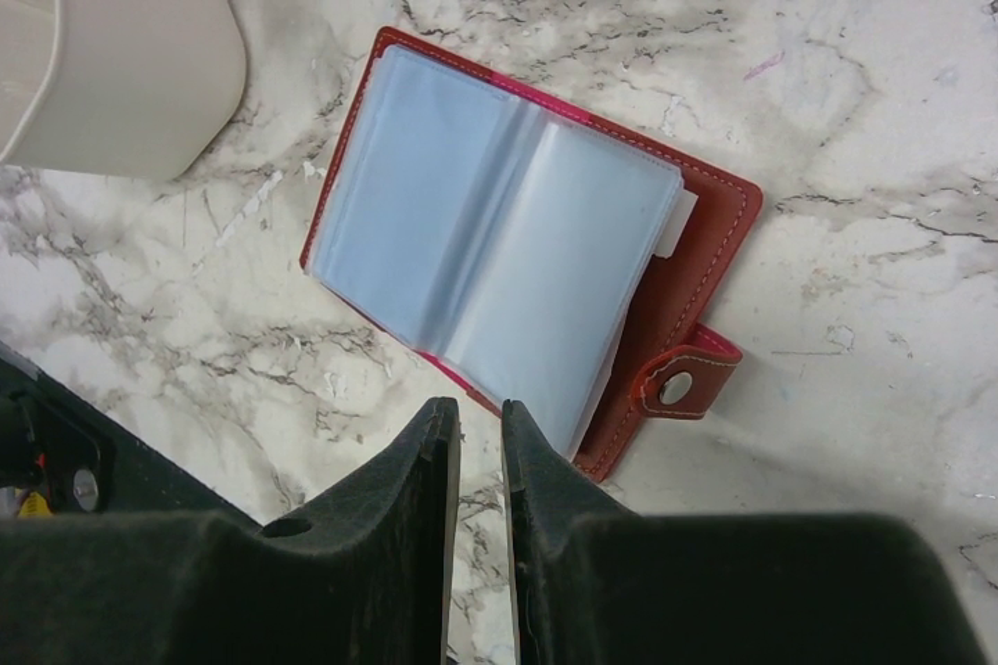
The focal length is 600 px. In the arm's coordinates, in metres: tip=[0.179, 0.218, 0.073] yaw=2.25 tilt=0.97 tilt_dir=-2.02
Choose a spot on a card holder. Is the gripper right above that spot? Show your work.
Card holder: pixel (485, 331)
Spot straight below the gripper: (560, 391)
Gap right in the image ≈ -0.032 m
Gap up in the image ≈ 0.018 m
Image right, in the arm's axes = (cos(yaw), sin(yaw)) = (cos(2.25), sin(2.25)) = (-0.628, 0.778)
Image up, in the arm's axes = (-sin(yaw), cos(yaw)) = (-0.778, -0.628)
Move = gap right · image right + gap up · image up = -0.032 · (-0.628, 0.778) + 0.018 · (-0.778, -0.628) = (0.006, -0.036) m
New position = tip + move = (0.179, 0.218) + (0.006, -0.036) = (0.185, 0.182) m
Length of the move = √(0.006² + (-0.036)²) = 0.036 m
Lined up (within 0.02 m)? 0.036 ≥ 0.02, so no
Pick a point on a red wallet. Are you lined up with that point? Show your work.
Red wallet: pixel (678, 359)
Spot straight below the gripper: (560, 391)
Gap right in the image ≈ 0.042 m
Gap up in the image ≈ 0.012 m
Image right, in the arm's axes = (cos(yaw), sin(yaw)) = (cos(2.25), sin(2.25)) = (-0.628, 0.778)
Image up, in the arm's axes = (-sin(yaw), cos(yaw)) = (-0.778, -0.628)
Move = gap right · image right + gap up · image up = 0.042 · (-0.628, 0.778) + 0.012 · (-0.778, -0.628) = (-0.036, 0.025) m
New position = tip + move = (0.179, 0.218) + (-0.036, 0.025) = (0.143, 0.243) m
Length of the move = √((-0.036)² + 0.025²) = 0.044 m
Lined up (within 0.02 m)? 0.044 ≥ 0.02, so no
